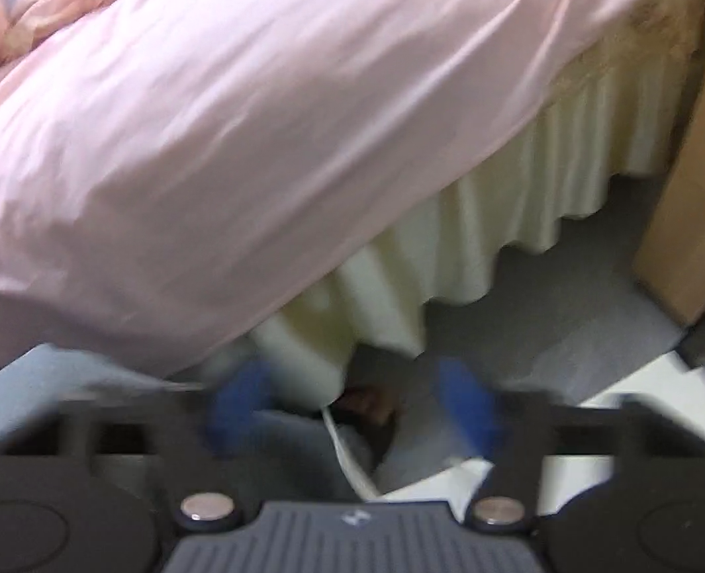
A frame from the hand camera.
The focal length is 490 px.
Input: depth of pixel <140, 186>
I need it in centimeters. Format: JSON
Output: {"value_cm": 34.0}
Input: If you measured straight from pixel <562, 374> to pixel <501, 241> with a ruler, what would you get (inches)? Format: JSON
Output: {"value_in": 10.2}
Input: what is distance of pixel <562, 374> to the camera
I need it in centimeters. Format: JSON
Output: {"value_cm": 74.7}
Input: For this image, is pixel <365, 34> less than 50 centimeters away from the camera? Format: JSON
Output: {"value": true}
